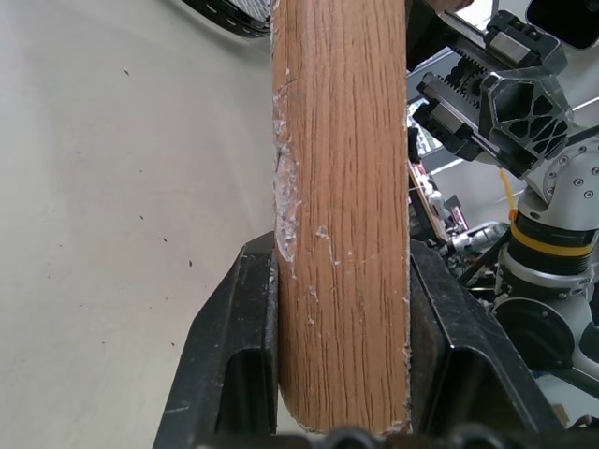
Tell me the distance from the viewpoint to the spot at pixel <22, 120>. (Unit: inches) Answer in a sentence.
Measured from the camera, the spot at pixel <22, 120> is 4.7 inches away.
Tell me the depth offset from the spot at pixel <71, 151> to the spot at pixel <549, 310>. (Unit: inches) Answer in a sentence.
Along the optical axis, the spot at pixel <549, 310> is offset behind the spot at pixel <71, 151> by 5.5 inches.
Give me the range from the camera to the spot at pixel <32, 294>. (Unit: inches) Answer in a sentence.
The distance from the camera to the spot at pixel <32, 294> is 4.1 inches.
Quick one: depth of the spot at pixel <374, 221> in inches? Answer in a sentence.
The depth at the spot at pixel <374, 221> is 2.6 inches.
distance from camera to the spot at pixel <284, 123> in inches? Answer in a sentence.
From the lens, the spot at pixel <284, 123> is about 3.0 inches away.
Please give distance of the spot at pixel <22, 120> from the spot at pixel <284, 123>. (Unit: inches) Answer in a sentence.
Between the spot at pixel <22, 120> and the spot at pixel <284, 123>, the distance is 3.9 inches.
